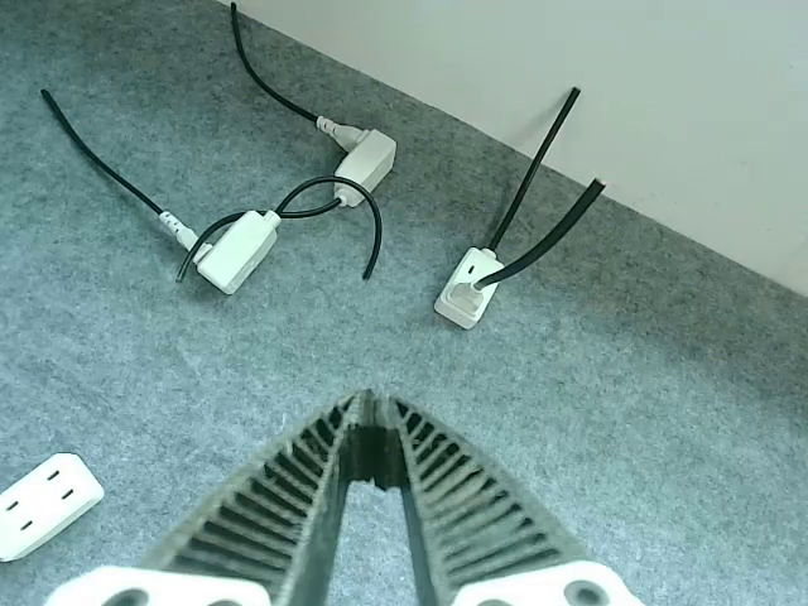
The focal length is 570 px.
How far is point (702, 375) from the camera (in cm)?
41.0
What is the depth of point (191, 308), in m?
0.356
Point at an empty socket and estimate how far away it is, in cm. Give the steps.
Position in the image: (38, 505)
Edges: (19, 480), (58, 533)
Size in pixels = √((58 - 19)² + (533 - 480)²) = 66 px
Actual size ≈ 3.4 cm
Depth = focal length × actual size / size in pixels = 570 × 3.4 / 66 = 29.4 cm
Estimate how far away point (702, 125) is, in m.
0.360
